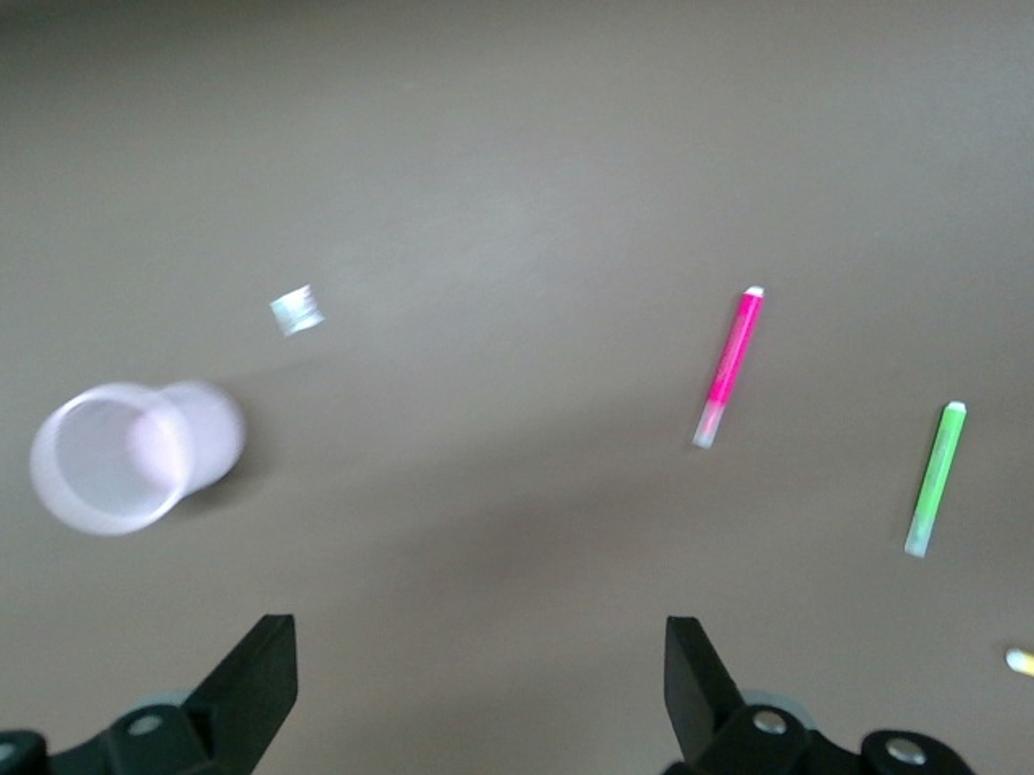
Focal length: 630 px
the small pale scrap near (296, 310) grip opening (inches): 1.3
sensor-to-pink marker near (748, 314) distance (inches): 19.5
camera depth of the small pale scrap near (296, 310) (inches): 18.9
